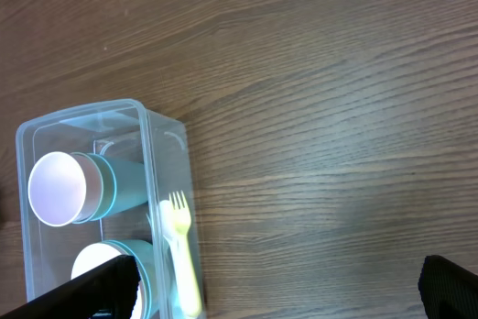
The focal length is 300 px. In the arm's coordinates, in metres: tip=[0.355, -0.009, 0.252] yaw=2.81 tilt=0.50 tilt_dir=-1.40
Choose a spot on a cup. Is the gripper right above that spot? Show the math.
Cup: at (64, 188)
Where the gripper would land: (333, 196)
Gap right in the image ≈ -0.257 m
Gap up in the image ≈ 0.011 m
Image right, in the arm's axes = (cos(yaw), sin(yaw)) = (cos(2.81), sin(2.81)) = (-0.946, 0.326)
Image up, in the arm's axes = (-sin(yaw), cos(yaw)) = (-0.326, -0.946)
Move = gap right × image right + gap up × image up = -0.257 × (-0.946, 0.326) + 0.011 × (-0.326, -0.946) = (0.240, -0.094) m
New position = tip + move = (0.355, -0.009) + (0.240, -0.094) = (0.595, -0.103) m
Length of the move = √(0.240² + (-0.094)²) = 0.258 m
Lined up (within 0.02 m)? 0.258 ≥ 0.02, so no
